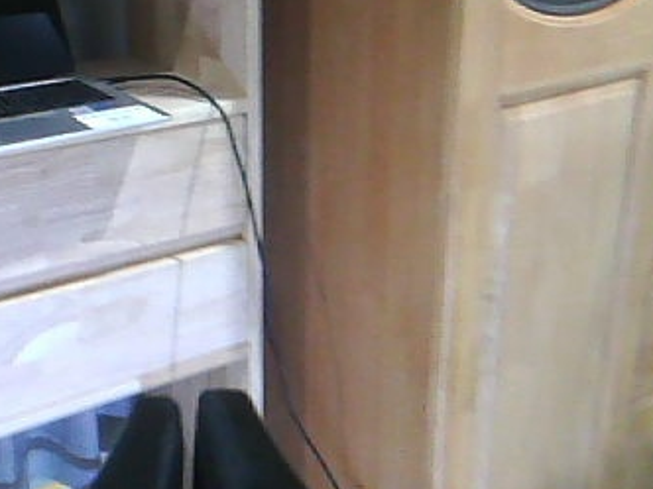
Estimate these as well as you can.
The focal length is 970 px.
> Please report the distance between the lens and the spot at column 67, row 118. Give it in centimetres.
Somewhere near 96.2 centimetres.
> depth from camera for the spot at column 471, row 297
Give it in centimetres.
The spot at column 471, row 297 sits about 116.6 centimetres away.
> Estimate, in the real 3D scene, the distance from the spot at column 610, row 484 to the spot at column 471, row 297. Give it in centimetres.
Somewhere around 50.1 centimetres.
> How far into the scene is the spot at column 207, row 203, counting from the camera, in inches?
43.2 inches or so.
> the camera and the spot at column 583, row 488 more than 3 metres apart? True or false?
False.
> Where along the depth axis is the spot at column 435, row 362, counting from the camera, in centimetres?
Looks like 117.4 centimetres.
